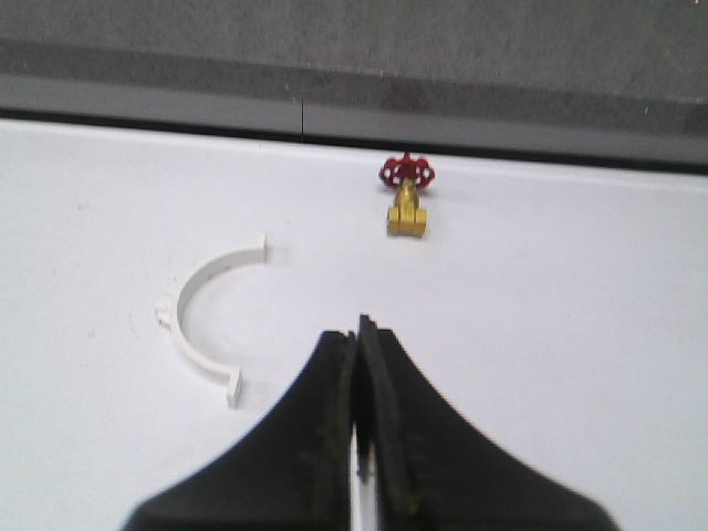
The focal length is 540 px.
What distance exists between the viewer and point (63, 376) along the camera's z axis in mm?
381

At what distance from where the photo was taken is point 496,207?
0.525m

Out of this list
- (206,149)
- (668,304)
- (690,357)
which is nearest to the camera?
(690,357)

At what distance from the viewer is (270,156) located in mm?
555

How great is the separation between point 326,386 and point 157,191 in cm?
45.5

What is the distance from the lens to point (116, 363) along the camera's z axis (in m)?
0.391

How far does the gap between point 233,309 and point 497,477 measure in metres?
0.379

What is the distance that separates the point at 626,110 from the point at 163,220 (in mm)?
439

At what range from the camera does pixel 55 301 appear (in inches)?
16.60

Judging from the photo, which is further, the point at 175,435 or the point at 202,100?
the point at 202,100

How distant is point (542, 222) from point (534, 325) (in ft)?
0.397

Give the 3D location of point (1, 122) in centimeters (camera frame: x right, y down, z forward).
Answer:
(-36.2, -12.2, 56.1)

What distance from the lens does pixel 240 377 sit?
379mm

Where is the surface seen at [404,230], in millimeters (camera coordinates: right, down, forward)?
(44, -9, 486)

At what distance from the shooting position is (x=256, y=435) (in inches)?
3.05

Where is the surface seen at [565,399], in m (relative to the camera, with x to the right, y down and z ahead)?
(0.152, 0.114, 0.393)

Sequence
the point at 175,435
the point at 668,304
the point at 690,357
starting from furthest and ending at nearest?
the point at 668,304 → the point at 690,357 → the point at 175,435

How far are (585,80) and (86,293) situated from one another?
1.552 ft

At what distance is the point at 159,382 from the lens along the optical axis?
1.258 feet

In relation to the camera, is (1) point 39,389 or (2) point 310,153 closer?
(1) point 39,389

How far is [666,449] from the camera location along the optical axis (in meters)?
0.373

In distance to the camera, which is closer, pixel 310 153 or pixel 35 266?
pixel 35 266

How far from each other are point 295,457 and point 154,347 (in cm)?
36.2
